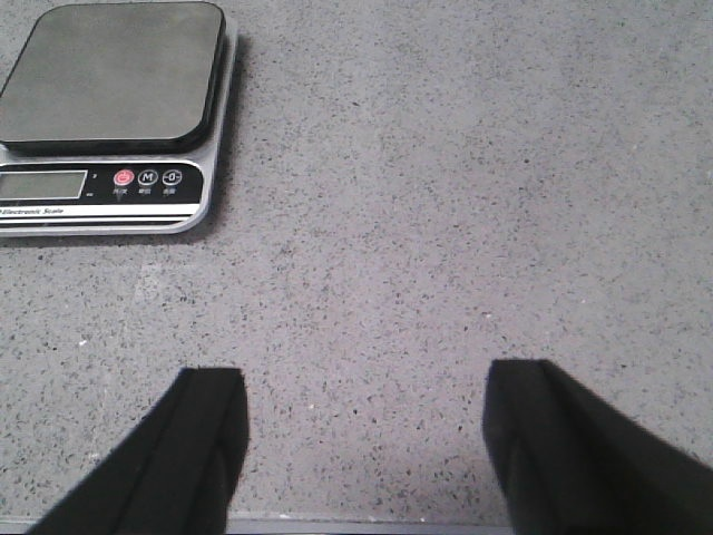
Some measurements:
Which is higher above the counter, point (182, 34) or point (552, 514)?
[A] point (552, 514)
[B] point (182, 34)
A
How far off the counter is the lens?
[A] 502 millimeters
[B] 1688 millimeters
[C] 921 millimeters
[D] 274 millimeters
D
